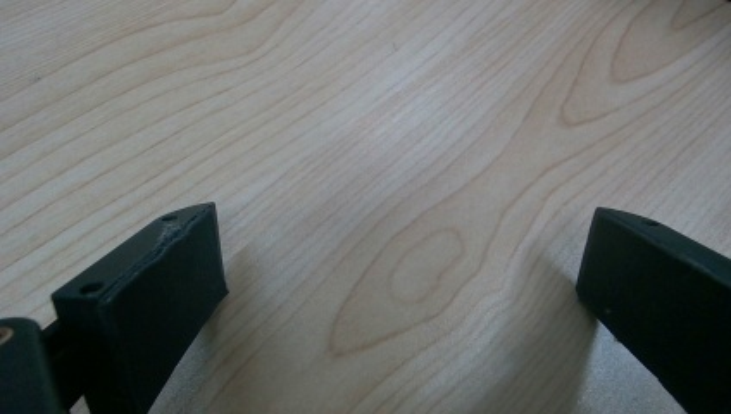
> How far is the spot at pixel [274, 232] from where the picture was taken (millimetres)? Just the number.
103
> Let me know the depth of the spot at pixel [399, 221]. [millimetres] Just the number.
104
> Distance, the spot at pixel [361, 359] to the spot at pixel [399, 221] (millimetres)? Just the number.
37
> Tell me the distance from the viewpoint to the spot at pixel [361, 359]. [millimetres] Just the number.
90
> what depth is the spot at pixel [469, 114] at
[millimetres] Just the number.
120
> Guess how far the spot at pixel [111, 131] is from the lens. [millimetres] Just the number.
116
